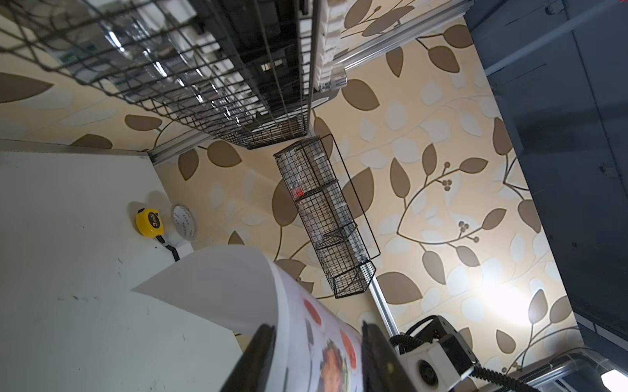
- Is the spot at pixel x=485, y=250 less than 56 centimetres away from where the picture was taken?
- No.
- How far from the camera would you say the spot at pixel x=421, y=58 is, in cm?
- 72.5 centimetres.
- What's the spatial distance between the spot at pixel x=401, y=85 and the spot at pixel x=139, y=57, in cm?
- 74.7 centimetres.
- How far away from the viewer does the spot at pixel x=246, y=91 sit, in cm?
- 19.5 centimetres.
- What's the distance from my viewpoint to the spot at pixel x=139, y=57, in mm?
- 104 millimetres.
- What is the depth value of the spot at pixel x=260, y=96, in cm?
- 21.8 centimetres.
